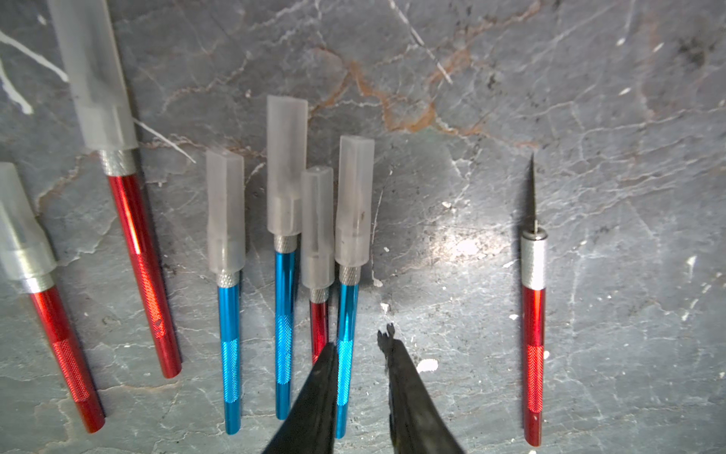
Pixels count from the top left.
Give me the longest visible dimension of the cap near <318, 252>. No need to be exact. I make the cap near <318, 252> about 4 centimeters.
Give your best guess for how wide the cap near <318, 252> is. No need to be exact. roughly 1 centimeter
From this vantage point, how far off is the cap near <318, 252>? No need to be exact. It's roughly 9 centimeters from the lens.
